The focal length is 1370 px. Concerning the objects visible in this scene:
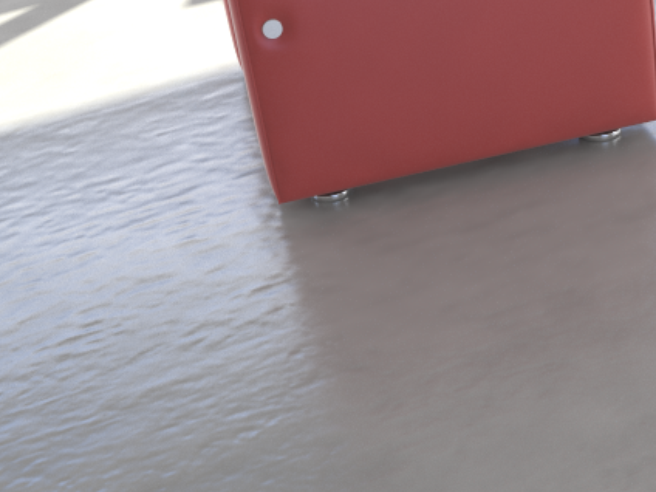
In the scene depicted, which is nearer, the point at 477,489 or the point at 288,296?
the point at 477,489

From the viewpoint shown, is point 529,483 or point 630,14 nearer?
point 529,483

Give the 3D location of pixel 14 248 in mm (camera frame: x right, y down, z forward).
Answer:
(-825, 5, 3626)

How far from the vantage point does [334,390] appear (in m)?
2.78

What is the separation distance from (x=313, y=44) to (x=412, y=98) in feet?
0.95

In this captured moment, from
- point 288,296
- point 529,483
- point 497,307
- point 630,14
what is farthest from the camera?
point 630,14

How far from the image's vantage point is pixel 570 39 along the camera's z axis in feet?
11.1

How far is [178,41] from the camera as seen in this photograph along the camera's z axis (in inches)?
193

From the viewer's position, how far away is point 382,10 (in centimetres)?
327

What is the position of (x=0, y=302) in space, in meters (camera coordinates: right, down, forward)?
(-0.80, 0.14, 3.37)

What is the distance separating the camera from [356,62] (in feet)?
10.9

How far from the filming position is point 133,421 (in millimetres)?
2809

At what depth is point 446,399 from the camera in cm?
268

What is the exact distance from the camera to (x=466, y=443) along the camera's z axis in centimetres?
255

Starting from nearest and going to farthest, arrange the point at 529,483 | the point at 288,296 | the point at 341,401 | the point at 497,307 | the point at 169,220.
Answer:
1. the point at 529,483
2. the point at 341,401
3. the point at 497,307
4. the point at 288,296
5. the point at 169,220

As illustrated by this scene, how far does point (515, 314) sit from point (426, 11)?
824mm

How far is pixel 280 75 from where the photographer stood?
3320 millimetres

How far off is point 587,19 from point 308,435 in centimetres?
134

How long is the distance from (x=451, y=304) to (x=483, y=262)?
183 millimetres

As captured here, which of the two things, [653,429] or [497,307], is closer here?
[653,429]

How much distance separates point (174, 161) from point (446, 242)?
1.04m

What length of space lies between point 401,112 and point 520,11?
382mm

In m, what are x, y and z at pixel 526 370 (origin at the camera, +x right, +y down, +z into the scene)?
(0.39, 0.25, 2.72)
